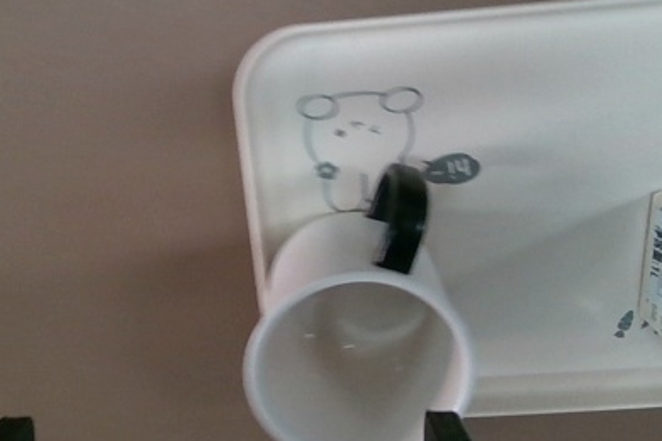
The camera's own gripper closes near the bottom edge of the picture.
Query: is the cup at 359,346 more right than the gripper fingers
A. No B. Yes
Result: B
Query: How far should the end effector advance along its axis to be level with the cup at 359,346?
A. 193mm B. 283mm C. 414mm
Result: A
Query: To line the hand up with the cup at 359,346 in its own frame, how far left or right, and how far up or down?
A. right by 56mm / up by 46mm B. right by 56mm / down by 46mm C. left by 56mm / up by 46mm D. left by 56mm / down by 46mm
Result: B
